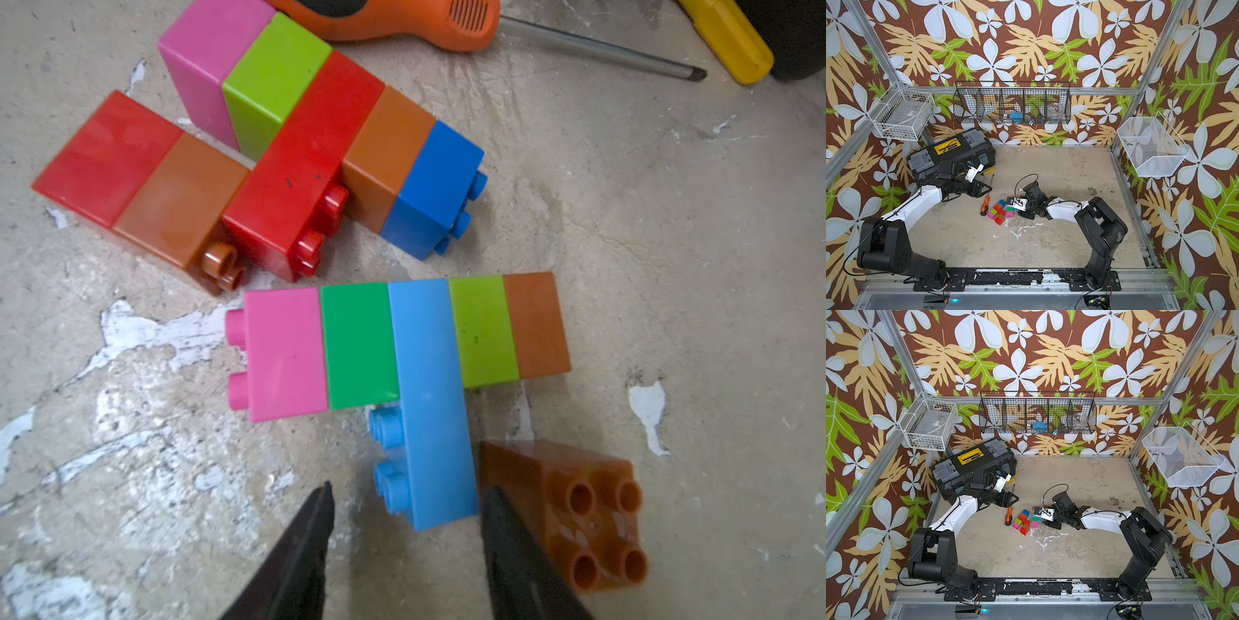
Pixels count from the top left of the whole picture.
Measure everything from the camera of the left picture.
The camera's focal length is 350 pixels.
1. how far from the loose orange brick at x=571, y=511 are the gripper tips right now
Roughly 44 mm
